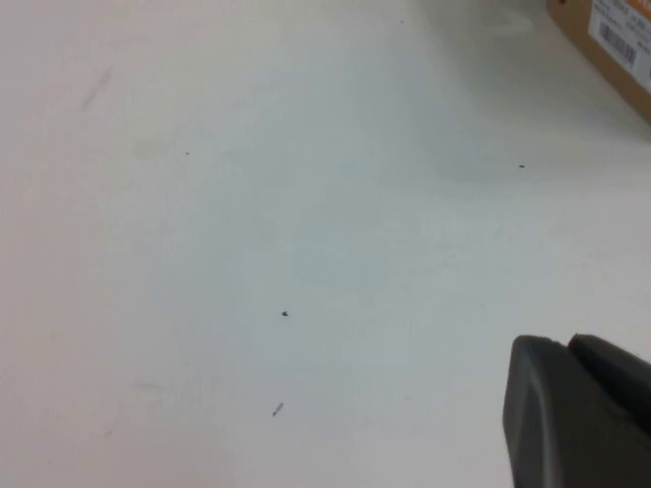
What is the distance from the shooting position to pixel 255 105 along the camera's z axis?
437mm

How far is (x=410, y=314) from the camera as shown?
28.6cm

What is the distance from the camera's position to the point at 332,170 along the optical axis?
374 millimetres

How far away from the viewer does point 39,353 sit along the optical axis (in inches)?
11.25

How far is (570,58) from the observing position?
1.480ft

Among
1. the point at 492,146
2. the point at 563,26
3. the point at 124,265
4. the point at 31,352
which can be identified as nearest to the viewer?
the point at 31,352

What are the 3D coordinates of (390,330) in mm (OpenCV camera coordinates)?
(31, 33, 280)

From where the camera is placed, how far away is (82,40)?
0.54 m

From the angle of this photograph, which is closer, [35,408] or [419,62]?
[35,408]

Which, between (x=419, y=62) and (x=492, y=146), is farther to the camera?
(x=419, y=62)

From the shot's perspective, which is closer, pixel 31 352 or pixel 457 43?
pixel 31 352

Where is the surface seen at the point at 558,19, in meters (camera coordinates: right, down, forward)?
(0.184, -0.186, 0.485)

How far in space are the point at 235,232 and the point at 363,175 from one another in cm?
8.6

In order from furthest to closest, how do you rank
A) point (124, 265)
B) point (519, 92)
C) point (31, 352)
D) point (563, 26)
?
point (563, 26) → point (519, 92) → point (124, 265) → point (31, 352)

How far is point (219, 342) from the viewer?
28.3 cm

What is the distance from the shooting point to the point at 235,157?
39.2 centimetres

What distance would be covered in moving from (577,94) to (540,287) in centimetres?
18.7

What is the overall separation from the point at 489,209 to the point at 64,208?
243mm

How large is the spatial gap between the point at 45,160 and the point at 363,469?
0.29 meters

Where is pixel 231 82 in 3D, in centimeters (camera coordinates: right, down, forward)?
(-6.8, -13.1, 46.3)

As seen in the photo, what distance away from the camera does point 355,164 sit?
1.237ft

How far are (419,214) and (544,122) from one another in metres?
0.12

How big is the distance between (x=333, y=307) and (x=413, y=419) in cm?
6.9
